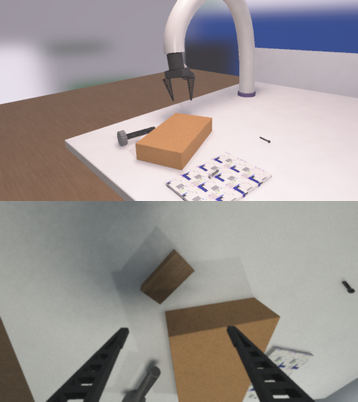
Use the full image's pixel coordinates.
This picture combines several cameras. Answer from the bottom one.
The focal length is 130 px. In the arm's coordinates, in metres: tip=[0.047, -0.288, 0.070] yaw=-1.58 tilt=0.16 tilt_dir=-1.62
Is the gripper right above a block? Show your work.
Block: pixel (167, 278)
Where the gripper would land: (168, 288)
Error right in the picture ≈ 0.000 m
Error up in the picture ≈ 0.014 m
Picture right, in the arm's axes = (cos(yaw), sin(yaw)) = (cos(-1.58), sin(-1.58)) = (-0.009, -1.000)
Picture up, in the arm's axes = (-sin(yaw), cos(yaw)) = (1.000, -0.009)
Move = error right × picture right + error up × picture up = 0.000 × (-0.009, -1.000) + 0.014 × (1.000, -0.009) = (0.014, 0.000) m
Goal = tip + move = (0.047, -0.288) + (0.014, 0.000) = (0.061, -0.288) m
Distance to move = √(0.014² + 0.000²) = 0.014 m
Lined up (within 0.02 m)? 0.014 < 0.02, so yes
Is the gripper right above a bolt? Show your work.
Bolt: pixel (143, 387)
Where the gripper would land: (168, 288)
Error right in the picture ≈ -0.053 m
Error up in the picture ≈ -0.180 m
Picture right, in the arm's axes = (cos(yaw), sin(yaw)) = (cos(-1.58), sin(-1.58)) = (-0.009, -1.000)
Picture up, in the arm's axes = (-sin(yaw), cos(yaw)) = (1.000, -0.009)
Move = error right × picture right + error up × picture up = -0.053 × (-0.009, -1.000) + (-0.180) × (1.000, -0.009) = (-0.180, 0.055) m
Goal = tip + move = (0.047, -0.288) + (-0.180, 0.055) = (-0.133, -0.233) m
Distance to move = √((-0.180)² + 0.055²) = 0.188 m
Lined up (within 0.02 m)? 0.188 ≥ 0.02, so no
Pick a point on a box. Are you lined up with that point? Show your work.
Box: pixel (213, 349)
Where the gripper would land: (168, 288)
Error right in the picture ≈ 0.053 m
Error up in the picture ≈ -0.078 m
Picture right, in the arm's axes = (cos(yaw), sin(yaw)) = (cos(-1.58), sin(-1.58)) = (-0.009, -1.000)
Picture up, in the arm's axes = (-sin(yaw), cos(yaw)) = (1.000, -0.009)
Move = error right × picture right + error up × picture up = 0.053 × (-0.009, -1.000) + (-0.078) × (1.000, -0.009) = (-0.078, -0.052) m
Goal = tip + move = (0.047, -0.288) + (-0.078, -0.052) = (-0.031, -0.340) m
Distance to move = √((-0.078)² + (-0.052)²) = 0.094 m
Lined up (within 0.02 m)? 0.094 ≥ 0.02, so no
